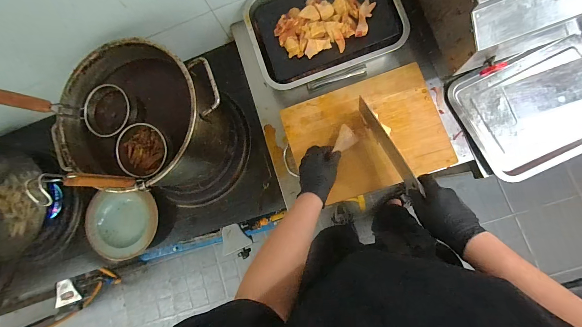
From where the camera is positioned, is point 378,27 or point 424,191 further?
point 378,27

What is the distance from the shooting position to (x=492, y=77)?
0.630 meters

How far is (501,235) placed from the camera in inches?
49.37

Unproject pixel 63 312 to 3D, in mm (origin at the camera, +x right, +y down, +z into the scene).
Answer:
(-1170, 767, 1396)

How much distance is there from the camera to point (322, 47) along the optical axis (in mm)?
637

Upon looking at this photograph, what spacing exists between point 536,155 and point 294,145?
0.527 meters

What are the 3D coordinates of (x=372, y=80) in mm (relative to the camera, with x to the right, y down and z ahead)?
(192, -197, 640)

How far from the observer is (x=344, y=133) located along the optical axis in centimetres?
62.2

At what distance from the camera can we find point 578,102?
0.585m

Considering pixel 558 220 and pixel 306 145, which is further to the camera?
pixel 558 220

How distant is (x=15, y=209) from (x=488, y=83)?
1326 millimetres

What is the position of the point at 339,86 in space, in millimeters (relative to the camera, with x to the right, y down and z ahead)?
(122, -194, 680)

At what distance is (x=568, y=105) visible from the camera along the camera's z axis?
588mm

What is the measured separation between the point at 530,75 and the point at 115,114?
94.8 centimetres

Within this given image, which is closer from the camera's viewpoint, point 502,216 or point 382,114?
point 382,114

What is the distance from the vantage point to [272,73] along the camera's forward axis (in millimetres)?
647

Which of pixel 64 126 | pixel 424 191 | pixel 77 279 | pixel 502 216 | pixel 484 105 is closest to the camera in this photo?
pixel 424 191

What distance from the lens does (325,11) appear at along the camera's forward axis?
0.632m

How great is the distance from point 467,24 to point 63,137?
0.817 metres

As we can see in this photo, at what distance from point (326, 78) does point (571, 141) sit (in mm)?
538

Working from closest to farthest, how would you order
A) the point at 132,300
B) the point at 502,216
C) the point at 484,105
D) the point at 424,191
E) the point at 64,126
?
the point at 424,191 → the point at 64,126 → the point at 484,105 → the point at 502,216 → the point at 132,300

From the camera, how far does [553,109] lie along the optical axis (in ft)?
1.955

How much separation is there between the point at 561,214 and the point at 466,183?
0.438m
